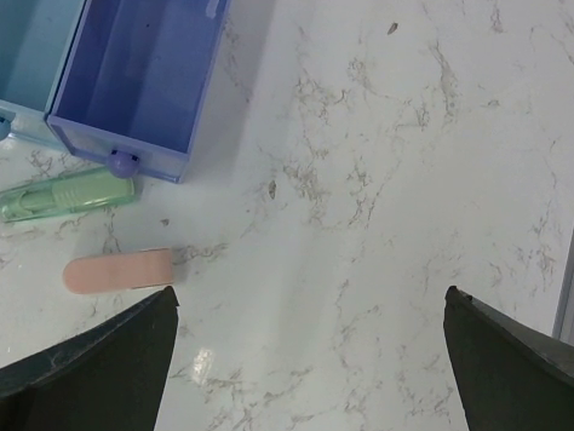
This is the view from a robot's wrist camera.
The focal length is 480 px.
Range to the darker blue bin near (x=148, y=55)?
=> 0.345 metres
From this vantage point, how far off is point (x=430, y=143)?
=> 0.395 metres
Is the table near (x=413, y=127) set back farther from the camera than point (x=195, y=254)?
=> yes
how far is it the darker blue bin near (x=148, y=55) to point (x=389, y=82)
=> 0.188 metres
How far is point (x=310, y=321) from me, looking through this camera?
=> 0.352 metres
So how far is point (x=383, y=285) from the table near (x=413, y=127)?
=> 0.134 metres
